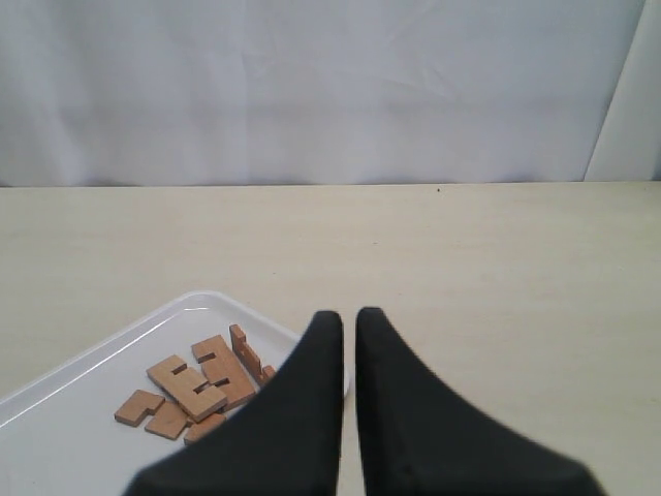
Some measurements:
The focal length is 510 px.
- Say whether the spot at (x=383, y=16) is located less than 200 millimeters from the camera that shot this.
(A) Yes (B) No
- B
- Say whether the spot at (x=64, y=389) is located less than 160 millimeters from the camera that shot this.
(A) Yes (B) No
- B
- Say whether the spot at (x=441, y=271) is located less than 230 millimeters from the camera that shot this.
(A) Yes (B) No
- B
